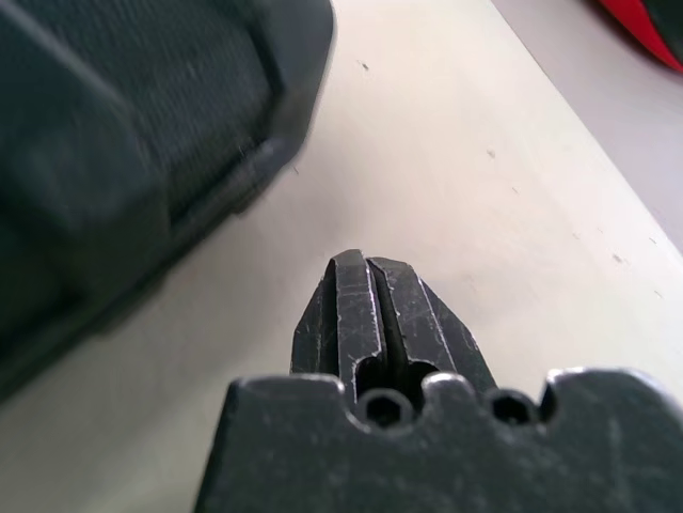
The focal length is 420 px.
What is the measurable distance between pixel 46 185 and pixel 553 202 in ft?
0.512

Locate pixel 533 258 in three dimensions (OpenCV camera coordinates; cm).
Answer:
(6.8, 0.1, 14.3)

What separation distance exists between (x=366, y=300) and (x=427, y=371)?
0.016m

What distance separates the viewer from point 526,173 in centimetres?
15.8

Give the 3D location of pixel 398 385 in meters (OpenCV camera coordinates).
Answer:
(0.010, 0.020, 0.064)

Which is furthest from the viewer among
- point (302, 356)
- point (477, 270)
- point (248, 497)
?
point (477, 270)

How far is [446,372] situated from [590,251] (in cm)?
12.0

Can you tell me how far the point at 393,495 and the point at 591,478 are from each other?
0.066 ft

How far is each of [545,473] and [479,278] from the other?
0.095 m

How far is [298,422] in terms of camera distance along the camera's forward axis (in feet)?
0.159

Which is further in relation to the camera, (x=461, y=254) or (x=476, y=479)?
(x=461, y=254)

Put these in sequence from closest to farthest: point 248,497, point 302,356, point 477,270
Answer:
point 248,497 < point 302,356 < point 477,270

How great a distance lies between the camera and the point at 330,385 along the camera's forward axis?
5.3cm

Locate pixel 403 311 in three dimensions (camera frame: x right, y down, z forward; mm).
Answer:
(12, 10, 72)

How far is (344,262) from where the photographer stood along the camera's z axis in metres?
0.083

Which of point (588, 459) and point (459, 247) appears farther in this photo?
point (459, 247)

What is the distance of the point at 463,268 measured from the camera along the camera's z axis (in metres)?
0.133

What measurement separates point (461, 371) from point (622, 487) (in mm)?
24

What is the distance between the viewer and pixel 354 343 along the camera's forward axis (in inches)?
2.55

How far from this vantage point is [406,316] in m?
0.071

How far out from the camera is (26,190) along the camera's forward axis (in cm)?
6.3

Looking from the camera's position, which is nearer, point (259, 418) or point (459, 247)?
point (259, 418)

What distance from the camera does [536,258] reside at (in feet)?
0.471
